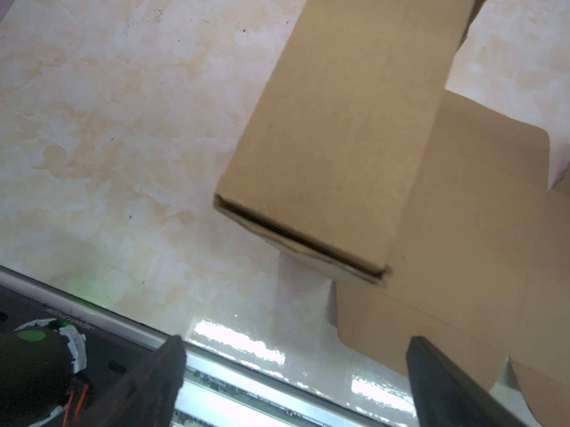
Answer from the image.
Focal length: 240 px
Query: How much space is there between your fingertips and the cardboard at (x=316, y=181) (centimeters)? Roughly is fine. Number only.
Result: 7
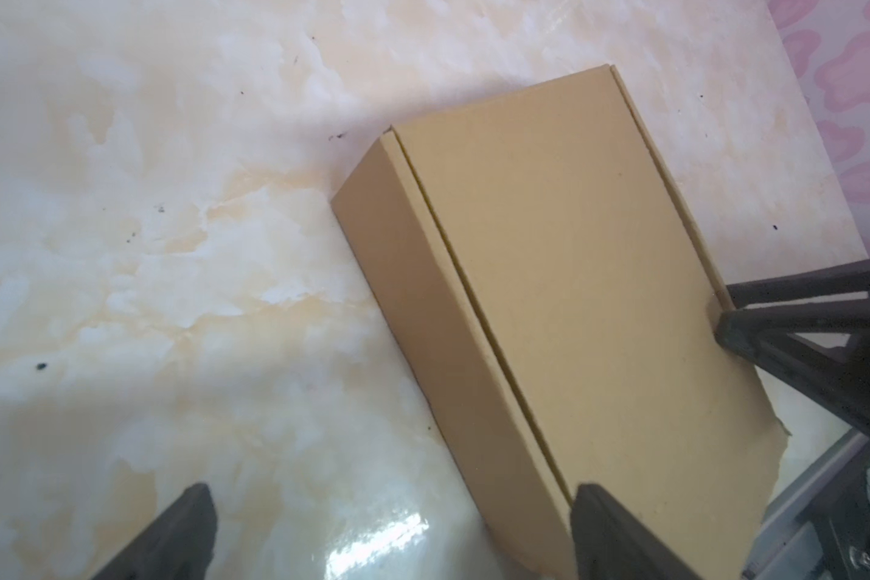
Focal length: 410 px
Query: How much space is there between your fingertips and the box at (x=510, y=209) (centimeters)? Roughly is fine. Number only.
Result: 10
